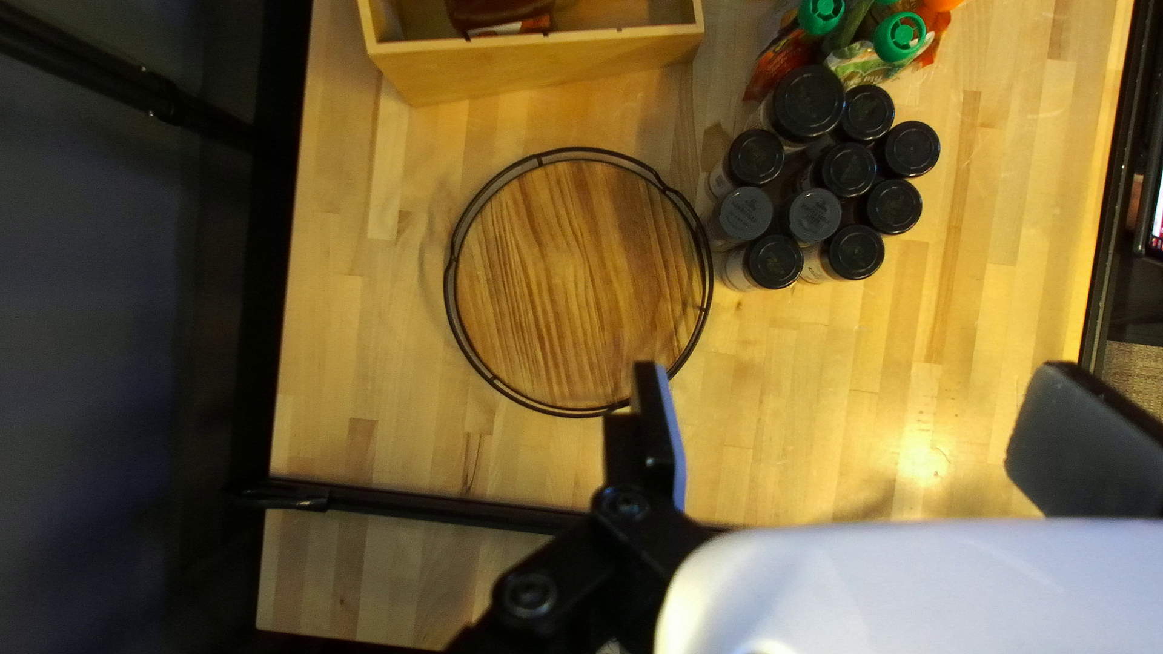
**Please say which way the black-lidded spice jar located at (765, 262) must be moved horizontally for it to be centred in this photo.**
Left

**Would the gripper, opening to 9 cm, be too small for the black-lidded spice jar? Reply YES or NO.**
NO

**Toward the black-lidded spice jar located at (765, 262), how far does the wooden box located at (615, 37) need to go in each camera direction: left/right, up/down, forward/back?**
11.7 cm to the right; 18.5 cm down; 1.7 cm back

